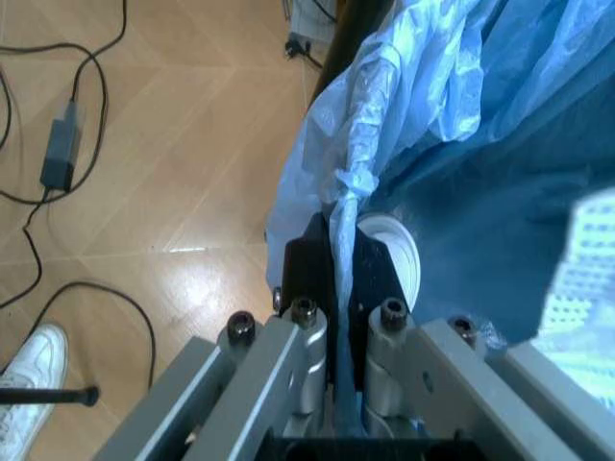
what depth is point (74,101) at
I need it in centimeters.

80.7

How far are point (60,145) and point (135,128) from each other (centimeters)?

17.2

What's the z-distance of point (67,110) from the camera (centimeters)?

79.0

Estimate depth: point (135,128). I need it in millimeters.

826

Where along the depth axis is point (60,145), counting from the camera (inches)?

29.9

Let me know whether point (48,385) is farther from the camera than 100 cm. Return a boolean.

false

